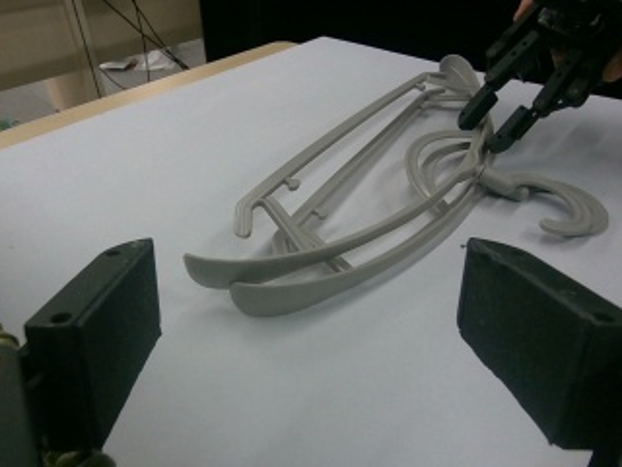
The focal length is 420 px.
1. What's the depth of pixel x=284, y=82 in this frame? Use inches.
It's about 21.3 in away.
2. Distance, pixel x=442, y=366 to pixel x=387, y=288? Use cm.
Roughly 5.9 cm in a straight line.
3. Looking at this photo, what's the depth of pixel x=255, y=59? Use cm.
Approximately 66.4 cm.
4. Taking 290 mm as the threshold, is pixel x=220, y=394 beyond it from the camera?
no
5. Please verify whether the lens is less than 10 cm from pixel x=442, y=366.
no
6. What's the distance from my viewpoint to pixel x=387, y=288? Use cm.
Estimated at 27.0 cm.
